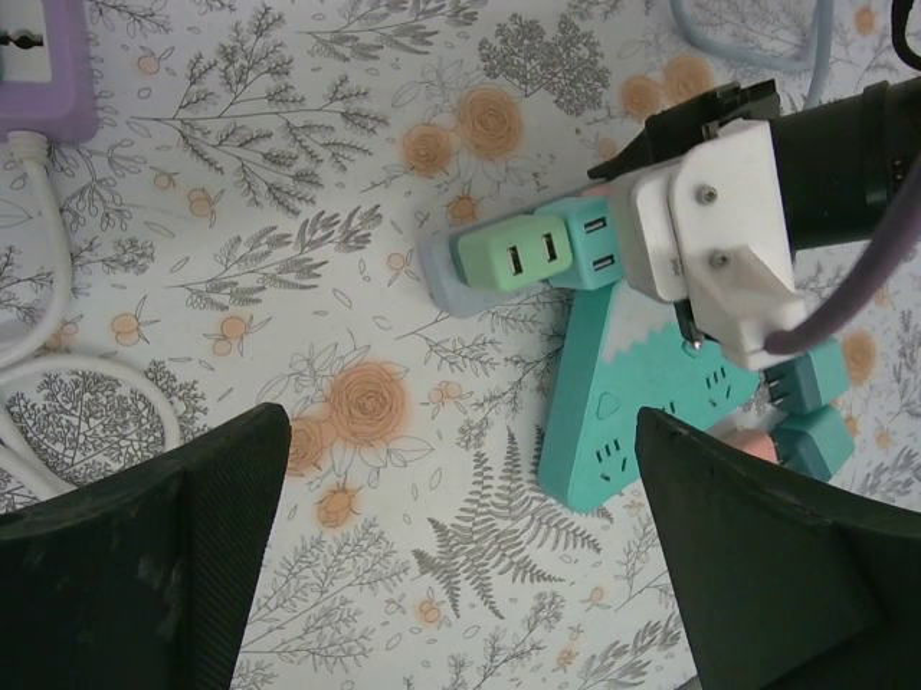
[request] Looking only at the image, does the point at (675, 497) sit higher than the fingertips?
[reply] No
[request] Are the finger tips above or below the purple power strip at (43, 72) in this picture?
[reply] Below
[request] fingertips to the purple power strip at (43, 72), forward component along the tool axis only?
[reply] Around 14.7 cm
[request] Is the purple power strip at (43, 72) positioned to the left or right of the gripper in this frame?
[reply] Left
